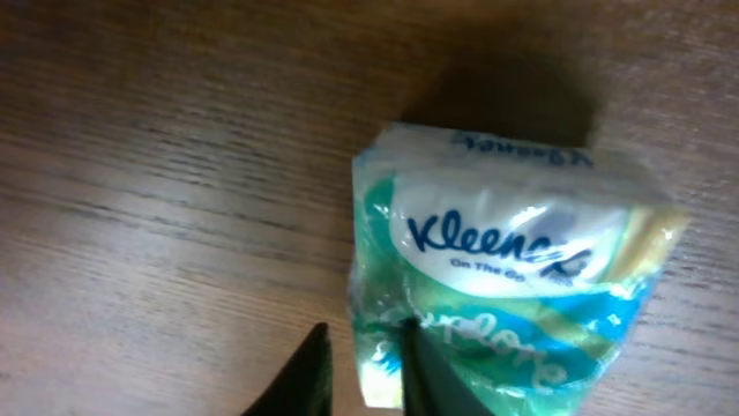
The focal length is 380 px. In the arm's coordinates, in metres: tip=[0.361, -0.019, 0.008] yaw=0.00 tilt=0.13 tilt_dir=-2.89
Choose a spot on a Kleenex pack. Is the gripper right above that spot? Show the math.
Kleenex pack: pixel (516, 232)
Going straight down, the gripper lands at: (366, 341)
Gap right in the image ≈ 0.028 m
Gap up in the image ≈ 0.039 m
Image right, in the arm's axes = (cos(yaw), sin(yaw)) = (cos(0.00), sin(0.00)) = (1.000, 0.000)
Image up, in the arm's axes = (-sin(yaw), cos(yaw)) = (0.000, 1.000)
Move = gap right * image right + gap up * image up = 0.028 * (1.000, 0.000) + 0.039 * (0.000, 1.000) = (0.028, 0.039) m
Goal = tip + move = (0.361, -0.019) + (0.028, 0.039) = (0.389, 0.020) m
Length of the move = sqrt(0.028^2 + 0.039^2) = 0.048 m
Lined up (within 0.02 m)? 0.048 >= 0.02, so no
